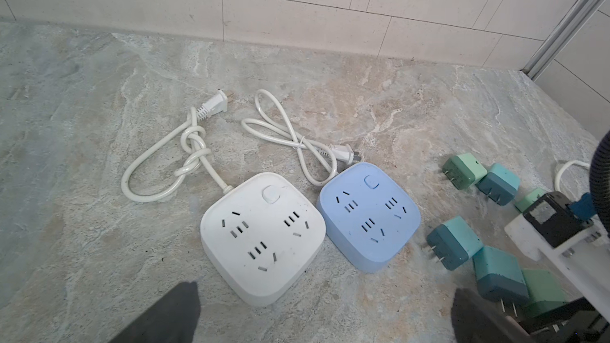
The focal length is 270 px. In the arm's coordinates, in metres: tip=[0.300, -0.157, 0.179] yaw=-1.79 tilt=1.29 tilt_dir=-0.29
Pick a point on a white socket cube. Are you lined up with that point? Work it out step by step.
White socket cube: pixel (262, 234)
Going straight down, the gripper lands: below the picture
Error right in the picture ≈ -0.024 m
Error up in the picture ≈ 0.094 m
Picture right, in the arm's axes = (cos(yaw), sin(yaw)) = (cos(-1.79), sin(-1.79)) = (-0.217, -0.976)
Picture up, in the arm's axes = (-sin(yaw), cos(yaw)) = (0.976, -0.217)
Move = error right × picture right + error up × picture up = -0.024 × (-0.217, -0.976) + 0.094 × (0.976, -0.217) = (0.097, 0.003) m
New position = tip + move = (0.300, -0.157) + (0.097, 0.003) = (0.397, -0.154) m
Length of the move = √(0.097² + 0.003²) = 0.097 m
Lined up (within 0.02 m)? 0.097 ≥ 0.02, so no
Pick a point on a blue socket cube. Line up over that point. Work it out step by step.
Blue socket cube: pixel (369, 218)
Going straight down, the gripper lands: below the picture
Error right in the picture ≈ 0.082 m
Error up in the picture ≈ 0.123 m
Picture right, in the arm's axes = (cos(yaw), sin(yaw)) = (cos(-1.79), sin(-1.79)) = (-0.217, -0.976)
Picture up, in the arm's axes = (-sin(yaw), cos(yaw)) = (0.976, -0.217)
Move = error right × picture right + error up × picture up = 0.082 × (-0.217, -0.976) + 0.123 × (0.976, -0.217) = (0.102, -0.107) m
New position = tip + move = (0.300, -0.157) + (0.102, -0.107) = (0.402, -0.264) m
Length of the move = √(0.102² + (-0.107)²) = 0.148 m
Lined up to begin with (within 0.02 m)? 0.148 ≥ 0.02, so no
